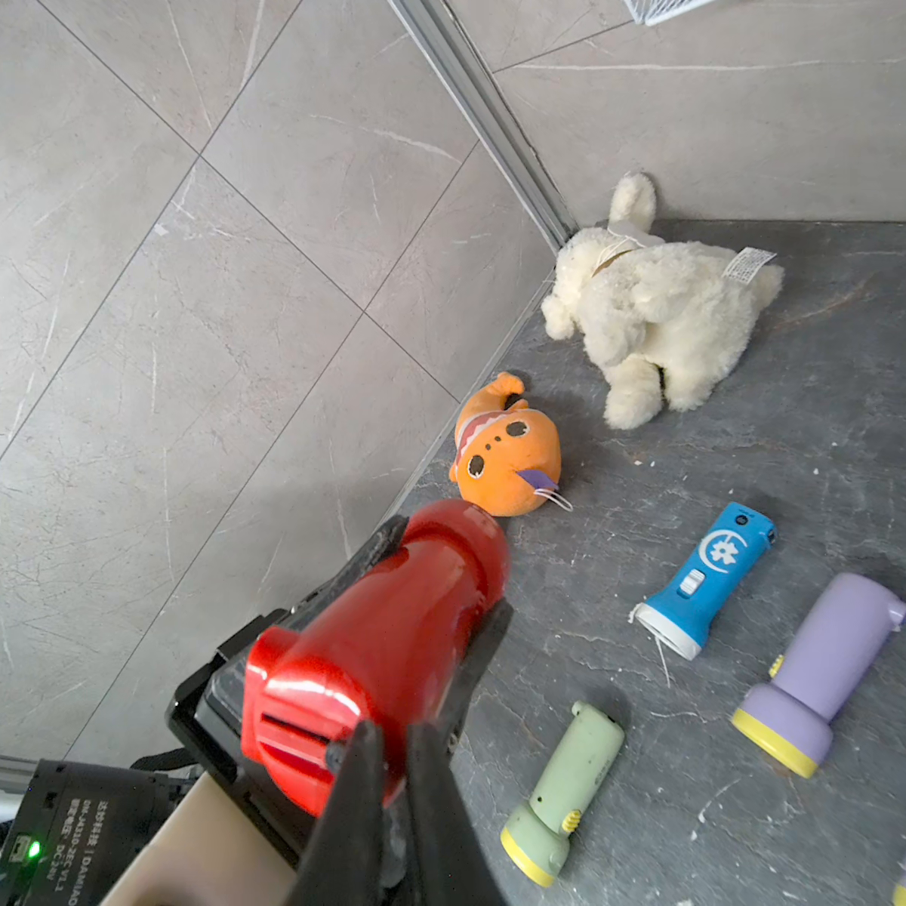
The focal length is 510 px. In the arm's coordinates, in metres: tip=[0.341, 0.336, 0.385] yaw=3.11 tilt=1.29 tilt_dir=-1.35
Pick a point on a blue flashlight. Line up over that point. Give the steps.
Blue flashlight: pixel (710, 576)
Going straight down, the gripper lands at: (798, 884)
Gap right in the image ≈ 0.024 m, ignoring height (the point only appears left of the landing spot because of the viewpoint)
Gap up in the image ≈ 0.166 m
Image right, in the arm's axes = (cos(yaw), sin(yaw)) = (cos(3.11), sin(3.11)) = (-1.000, 0.032)
Image up, in the arm's axes = (-sin(yaw), cos(yaw)) = (-0.032, -1.000)
Move = gap right × image right + gap up × image up = 0.024 × (-1.000, 0.032) + 0.166 × (-0.032, -1.000) = (-0.029, -0.165) m
Goal = tip + move = (0.341, 0.336) + (-0.029, -0.165) = (0.312, 0.171) m
Distance to move = √((-0.029)² + (-0.165)²) = 0.168 m
Already lined up (within 0.02 m)? 0.168 ≥ 0.02, so no
